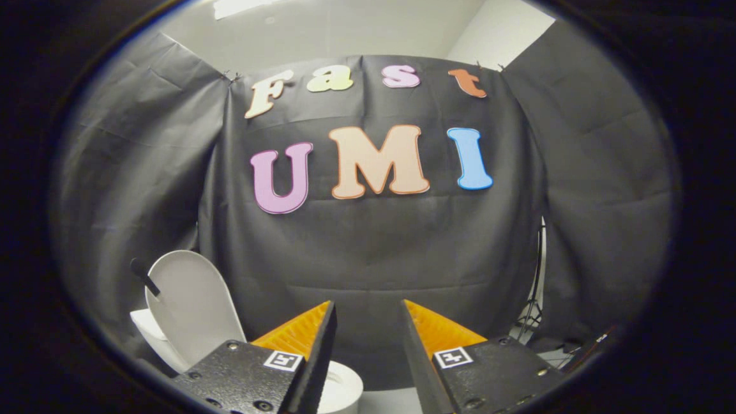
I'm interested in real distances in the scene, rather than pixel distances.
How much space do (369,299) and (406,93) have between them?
930mm

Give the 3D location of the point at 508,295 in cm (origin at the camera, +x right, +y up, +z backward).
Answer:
(56.5, -40.8, -60.6)

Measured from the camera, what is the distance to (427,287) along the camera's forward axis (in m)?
0.62

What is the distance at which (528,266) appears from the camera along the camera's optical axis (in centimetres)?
63.1

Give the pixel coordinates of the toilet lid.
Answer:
[193,304]

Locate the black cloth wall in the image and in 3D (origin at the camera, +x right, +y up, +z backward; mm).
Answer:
(373, 250), at (16, -160, -653)

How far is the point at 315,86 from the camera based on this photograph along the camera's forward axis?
30.70 inches

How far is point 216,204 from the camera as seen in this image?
69.5cm

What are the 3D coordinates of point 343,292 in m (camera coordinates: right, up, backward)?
(-0.084, -0.325, -0.623)

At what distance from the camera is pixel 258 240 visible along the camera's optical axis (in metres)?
0.67

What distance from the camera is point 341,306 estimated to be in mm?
612

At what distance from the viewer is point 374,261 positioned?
0.65 meters

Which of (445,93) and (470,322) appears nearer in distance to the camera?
(470,322)

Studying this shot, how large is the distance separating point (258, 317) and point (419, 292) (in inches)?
24.65

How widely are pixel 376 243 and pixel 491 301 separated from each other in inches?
20.75

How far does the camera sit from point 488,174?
26.63 inches

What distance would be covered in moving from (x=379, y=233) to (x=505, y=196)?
50.4 centimetres
